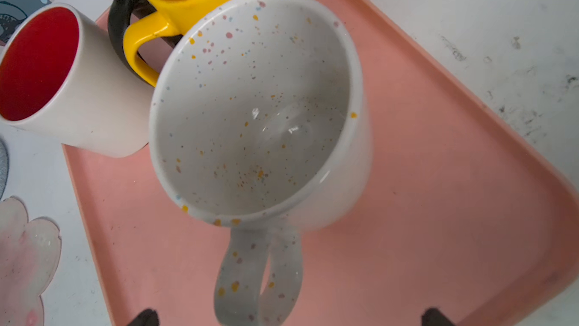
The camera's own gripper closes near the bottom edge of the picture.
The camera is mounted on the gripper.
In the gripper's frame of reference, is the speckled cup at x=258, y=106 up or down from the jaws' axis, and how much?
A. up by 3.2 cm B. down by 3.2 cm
A
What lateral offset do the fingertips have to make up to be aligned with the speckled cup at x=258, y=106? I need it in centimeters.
left by 1.8 cm
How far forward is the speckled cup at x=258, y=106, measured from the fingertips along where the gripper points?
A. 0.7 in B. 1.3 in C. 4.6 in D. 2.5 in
C
